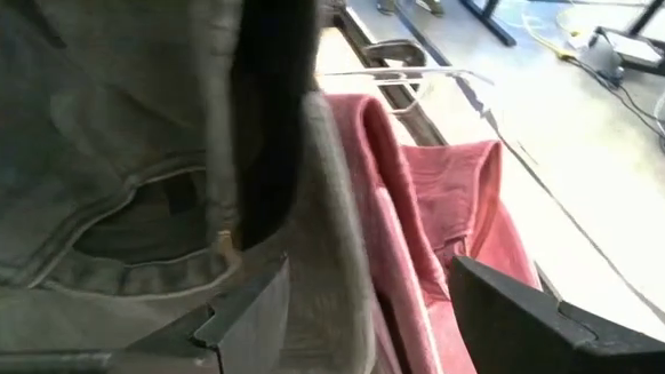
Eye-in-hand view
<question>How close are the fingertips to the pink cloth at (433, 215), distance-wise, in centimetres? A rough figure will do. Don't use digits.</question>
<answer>sixteen centimetres</answer>
